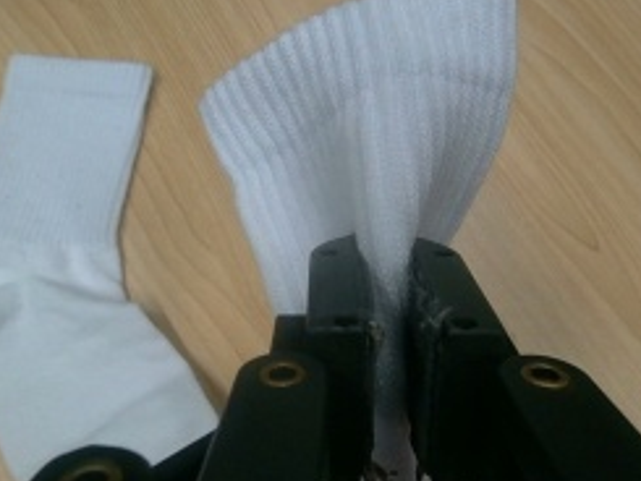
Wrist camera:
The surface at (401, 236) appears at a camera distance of one hundred five millimetres.
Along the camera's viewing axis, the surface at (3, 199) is two hundred sixty-five millimetres out.
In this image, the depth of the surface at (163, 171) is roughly two hundred seventy-five millimetres.
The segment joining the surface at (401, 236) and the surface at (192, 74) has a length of two hundred twenty-two millimetres.
